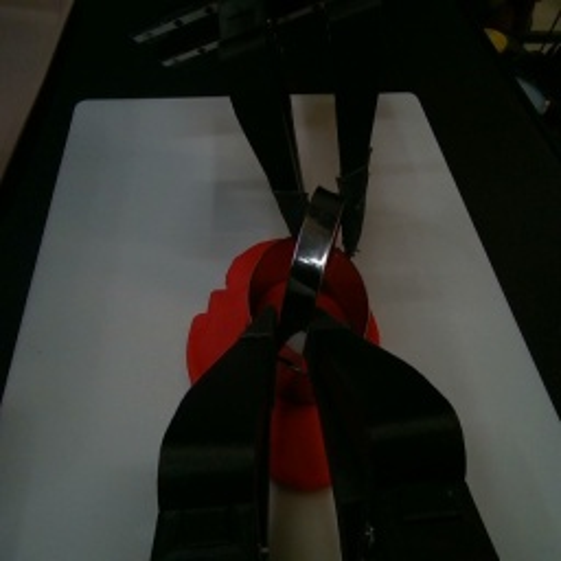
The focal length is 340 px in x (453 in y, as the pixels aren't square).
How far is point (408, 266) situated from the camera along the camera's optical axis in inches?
7.00

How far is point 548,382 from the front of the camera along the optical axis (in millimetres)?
161

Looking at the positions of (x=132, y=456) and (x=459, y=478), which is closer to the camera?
(x=459, y=478)

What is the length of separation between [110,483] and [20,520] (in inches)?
1.18

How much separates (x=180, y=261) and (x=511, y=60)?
279 mm

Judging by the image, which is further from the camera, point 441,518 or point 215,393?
point 215,393

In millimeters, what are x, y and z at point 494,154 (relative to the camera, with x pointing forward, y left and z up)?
(219, -139, 62)

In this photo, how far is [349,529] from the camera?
0.10 m

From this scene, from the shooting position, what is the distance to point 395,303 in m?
0.17

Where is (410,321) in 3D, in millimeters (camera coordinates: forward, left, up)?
(166, -63, -14)

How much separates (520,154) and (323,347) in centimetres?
19.6

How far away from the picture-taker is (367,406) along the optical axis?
0.08m

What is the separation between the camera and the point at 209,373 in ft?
0.33

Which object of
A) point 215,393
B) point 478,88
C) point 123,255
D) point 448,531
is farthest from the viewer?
point 478,88

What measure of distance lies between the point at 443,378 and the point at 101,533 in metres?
0.15

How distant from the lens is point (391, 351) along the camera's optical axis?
15.8 centimetres

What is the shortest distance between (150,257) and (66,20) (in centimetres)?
16.3

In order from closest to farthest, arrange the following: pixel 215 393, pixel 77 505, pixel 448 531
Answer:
1. pixel 448 531
2. pixel 215 393
3. pixel 77 505

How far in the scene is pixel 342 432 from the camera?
4.38 inches

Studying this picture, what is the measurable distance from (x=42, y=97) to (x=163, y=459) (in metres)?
0.21

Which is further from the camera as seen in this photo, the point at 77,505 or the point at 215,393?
the point at 77,505

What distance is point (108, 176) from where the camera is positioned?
181mm

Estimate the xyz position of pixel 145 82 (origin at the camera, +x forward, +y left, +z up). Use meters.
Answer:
(0.214, 0.084, 0.094)
